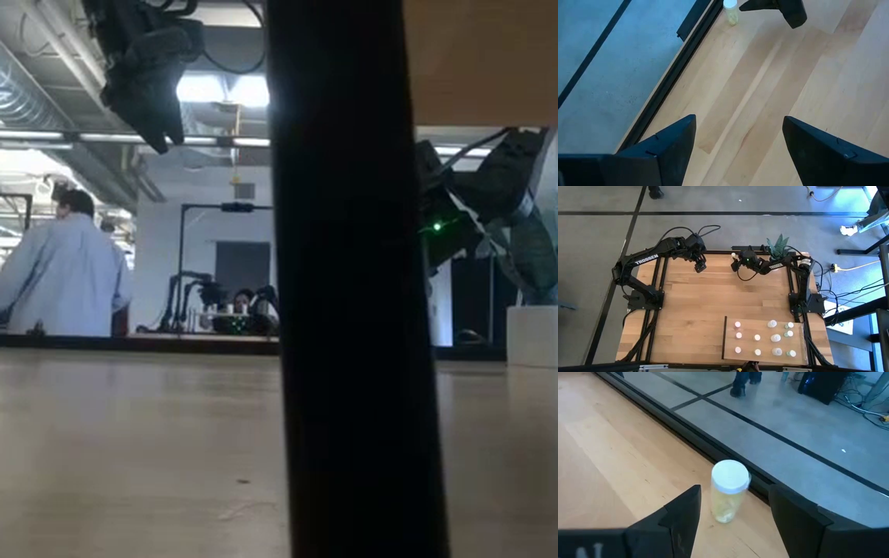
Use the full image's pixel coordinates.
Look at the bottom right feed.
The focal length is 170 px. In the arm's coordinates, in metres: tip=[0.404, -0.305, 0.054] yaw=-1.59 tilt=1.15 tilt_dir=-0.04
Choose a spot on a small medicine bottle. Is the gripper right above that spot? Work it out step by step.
Small medicine bottle: pixel (728, 496)
Going straight down, the gripper lands at: (736, 500)
Error right in the image ≈ -0.005 m
Error up in the image ≈ 0.004 m
Image right, in the arm's axes = (cos(yaw), sin(yaw)) = (cos(-1.59), sin(-1.59)) = (-0.019, -1.000)
Image up, in the arm's axes = (-sin(yaw), cos(yaw)) = (1.000, -0.019)
Move = error right · image right + error up · image up = -0.005 · (-0.019, -1.000) + 0.004 · (1.000, -0.019) = (0.004, 0.005) m
Target = tip + move = (0.404, -0.305) + (0.004, 0.005) = (0.408, -0.300) m
Length of the move = √(0.004² + 0.005²) = 0.006 m
Lined up (within 0.02 m)? 0.006 < 0.02, so yes
